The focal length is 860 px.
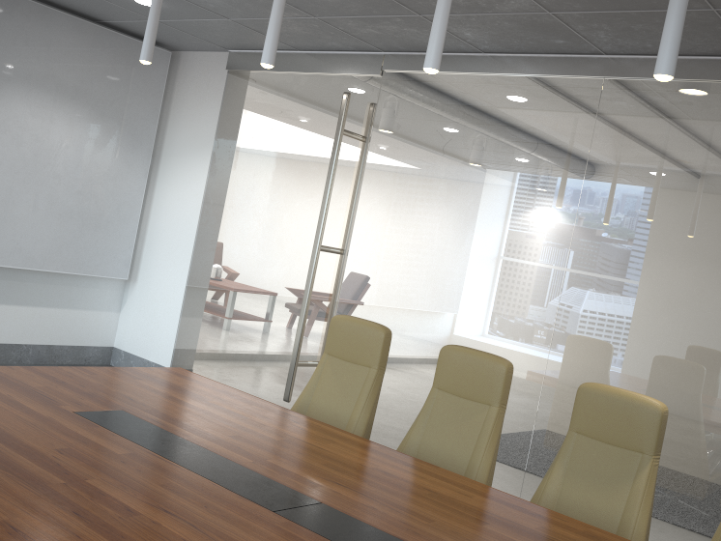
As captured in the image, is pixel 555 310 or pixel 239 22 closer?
pixel 555 310

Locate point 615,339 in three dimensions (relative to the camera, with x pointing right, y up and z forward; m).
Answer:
(1.75, -0.47, 5.95)

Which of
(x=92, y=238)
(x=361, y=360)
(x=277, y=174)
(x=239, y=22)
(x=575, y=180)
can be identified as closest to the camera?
(x=361, y=360)

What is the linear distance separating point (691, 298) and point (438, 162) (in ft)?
7.43

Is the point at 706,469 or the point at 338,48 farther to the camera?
the point at 338,48

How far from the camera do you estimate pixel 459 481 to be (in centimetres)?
384

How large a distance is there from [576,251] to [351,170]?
223 cm

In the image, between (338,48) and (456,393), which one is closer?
(456,393)

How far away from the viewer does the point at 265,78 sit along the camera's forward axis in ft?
27.1

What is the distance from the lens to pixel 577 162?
20.5ft

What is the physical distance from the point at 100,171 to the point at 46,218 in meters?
0.75

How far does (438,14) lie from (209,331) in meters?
5.38

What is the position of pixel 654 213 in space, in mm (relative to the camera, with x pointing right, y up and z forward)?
(1994, 391, 5869)

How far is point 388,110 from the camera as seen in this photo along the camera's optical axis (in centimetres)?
733

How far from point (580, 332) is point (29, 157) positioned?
17.2 ft

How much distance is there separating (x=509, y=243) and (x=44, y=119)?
4.56m

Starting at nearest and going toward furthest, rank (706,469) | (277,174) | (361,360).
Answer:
(361,360) < (706,469) < (277,174)

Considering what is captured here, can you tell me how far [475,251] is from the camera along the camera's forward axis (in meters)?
6.68

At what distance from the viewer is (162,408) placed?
4.07 metres

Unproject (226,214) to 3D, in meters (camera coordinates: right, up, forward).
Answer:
(-1.32, 0.55, 8.42)

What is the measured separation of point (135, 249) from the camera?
9.28 meters

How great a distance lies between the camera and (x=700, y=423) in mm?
5573

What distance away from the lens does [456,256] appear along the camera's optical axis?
6.78 meters
